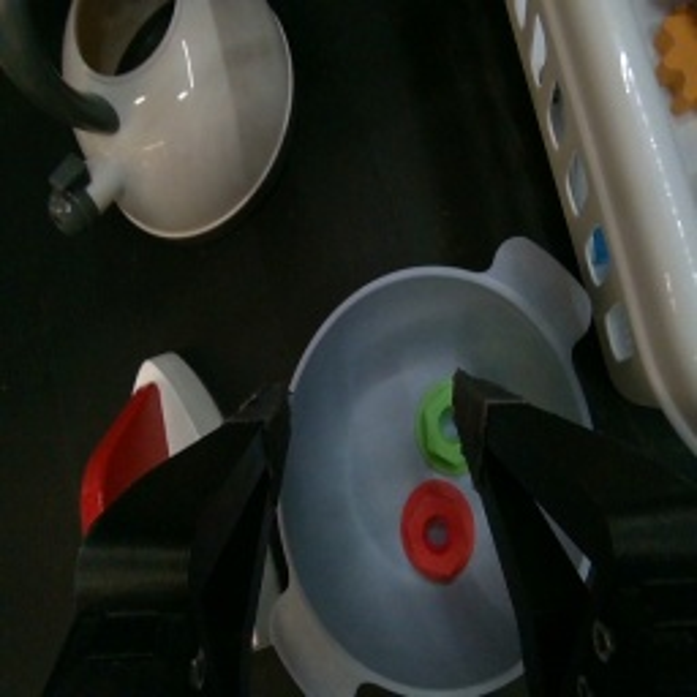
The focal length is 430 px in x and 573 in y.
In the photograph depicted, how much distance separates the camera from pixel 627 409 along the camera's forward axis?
21.5 centimetres

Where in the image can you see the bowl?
(436, 491)
